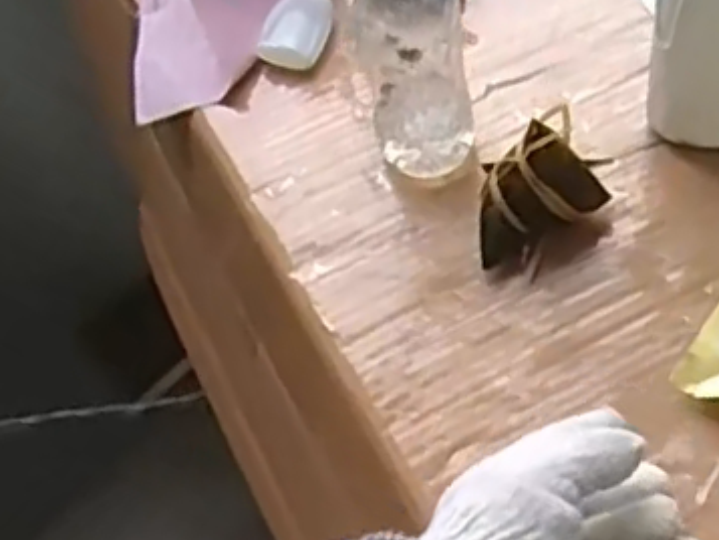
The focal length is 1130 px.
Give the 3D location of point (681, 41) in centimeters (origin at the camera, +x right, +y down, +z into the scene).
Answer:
(17.4, -12.3, 59.3)

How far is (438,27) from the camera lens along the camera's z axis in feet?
1.97

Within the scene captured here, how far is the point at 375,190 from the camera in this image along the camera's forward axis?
0.68 metres

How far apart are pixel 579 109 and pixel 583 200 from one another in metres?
0.09

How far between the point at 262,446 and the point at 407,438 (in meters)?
0.21

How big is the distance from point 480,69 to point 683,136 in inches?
5.63

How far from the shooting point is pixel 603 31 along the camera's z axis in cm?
73.0

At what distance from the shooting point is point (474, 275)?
636mm

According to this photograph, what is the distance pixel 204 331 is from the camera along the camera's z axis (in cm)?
84.3

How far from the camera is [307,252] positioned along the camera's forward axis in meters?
0.67

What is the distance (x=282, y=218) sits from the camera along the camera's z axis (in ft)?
2.26

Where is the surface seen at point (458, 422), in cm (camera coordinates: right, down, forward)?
(5.3, 8.0, 59.5)

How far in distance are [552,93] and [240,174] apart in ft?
0.66

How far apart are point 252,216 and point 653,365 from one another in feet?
0.86

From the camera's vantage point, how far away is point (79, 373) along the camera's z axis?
1940 millimetres

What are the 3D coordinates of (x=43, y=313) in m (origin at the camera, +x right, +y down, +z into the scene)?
(-0.489, 0.068, 1.855)

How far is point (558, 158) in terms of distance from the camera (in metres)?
0.60

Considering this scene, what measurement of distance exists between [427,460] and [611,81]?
0.918 ft
